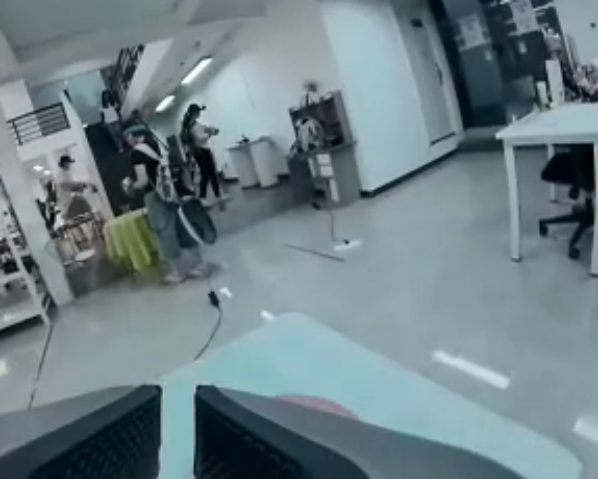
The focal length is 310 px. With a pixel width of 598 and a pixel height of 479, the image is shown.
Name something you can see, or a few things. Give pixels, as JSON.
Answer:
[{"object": "plate", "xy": [311, 407]}]

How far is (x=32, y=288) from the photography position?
2249 mm

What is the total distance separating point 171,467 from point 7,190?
3.55 m

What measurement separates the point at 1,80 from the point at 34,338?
299.0cm

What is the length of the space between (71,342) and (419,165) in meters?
4.68

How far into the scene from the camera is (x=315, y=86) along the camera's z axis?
3863mm

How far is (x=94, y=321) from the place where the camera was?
2354mm

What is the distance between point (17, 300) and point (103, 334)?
62.95 inches

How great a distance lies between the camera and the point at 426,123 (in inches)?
179.61

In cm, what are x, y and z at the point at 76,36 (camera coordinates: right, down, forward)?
(-226.1, -234.0, 249.8)

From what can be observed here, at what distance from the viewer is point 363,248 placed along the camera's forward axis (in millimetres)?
2739

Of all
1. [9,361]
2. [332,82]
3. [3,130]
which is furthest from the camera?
[332,82]

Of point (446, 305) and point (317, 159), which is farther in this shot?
point (317, 159)

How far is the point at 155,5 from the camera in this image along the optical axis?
2781 mm

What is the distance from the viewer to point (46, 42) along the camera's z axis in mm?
2317

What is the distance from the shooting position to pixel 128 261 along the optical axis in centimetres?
265.6

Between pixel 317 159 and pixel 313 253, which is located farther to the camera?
pixel 317 159

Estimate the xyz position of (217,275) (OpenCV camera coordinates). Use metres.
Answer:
(-0.733, 0.342, 2.848)
